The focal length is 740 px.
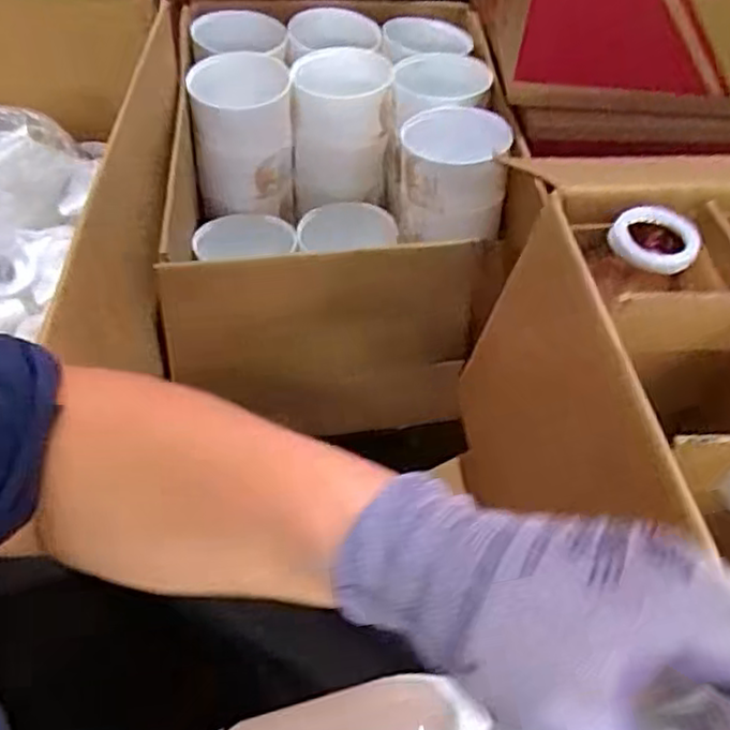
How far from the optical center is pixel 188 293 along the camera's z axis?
779 millimetres

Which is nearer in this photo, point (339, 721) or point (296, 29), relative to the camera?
point (339, 721)

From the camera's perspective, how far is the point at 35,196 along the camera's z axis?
0.910 meters

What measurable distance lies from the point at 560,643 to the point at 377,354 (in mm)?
637

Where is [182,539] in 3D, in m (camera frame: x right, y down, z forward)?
(-0.072, 0.069, 0.291)

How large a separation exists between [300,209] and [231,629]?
31.16 inches

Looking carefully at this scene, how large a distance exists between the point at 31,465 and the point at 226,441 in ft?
0.297

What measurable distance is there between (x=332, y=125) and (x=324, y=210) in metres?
0.116

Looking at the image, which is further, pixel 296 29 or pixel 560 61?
pixel 296 29

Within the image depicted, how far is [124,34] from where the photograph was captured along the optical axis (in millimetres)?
875

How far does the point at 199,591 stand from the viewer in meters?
0.322

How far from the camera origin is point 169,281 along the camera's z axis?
0.769m

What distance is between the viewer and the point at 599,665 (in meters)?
0.202

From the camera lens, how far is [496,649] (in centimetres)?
21.3

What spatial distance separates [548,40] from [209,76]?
0.465m

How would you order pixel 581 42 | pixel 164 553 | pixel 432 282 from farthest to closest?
pixel 581 42 > pixel 432 282 > pixel 164 553

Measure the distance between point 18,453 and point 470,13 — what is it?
1064mm

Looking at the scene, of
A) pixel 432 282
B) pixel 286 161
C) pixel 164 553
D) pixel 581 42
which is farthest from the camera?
pixel 286 161

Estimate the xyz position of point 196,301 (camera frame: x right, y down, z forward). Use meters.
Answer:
(-0.180, -0.068, 0.786)

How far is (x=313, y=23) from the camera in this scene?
1114 mm

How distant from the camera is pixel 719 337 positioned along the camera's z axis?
514mm

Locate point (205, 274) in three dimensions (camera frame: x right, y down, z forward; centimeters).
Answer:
(-16.7, -9.4, 76.6)
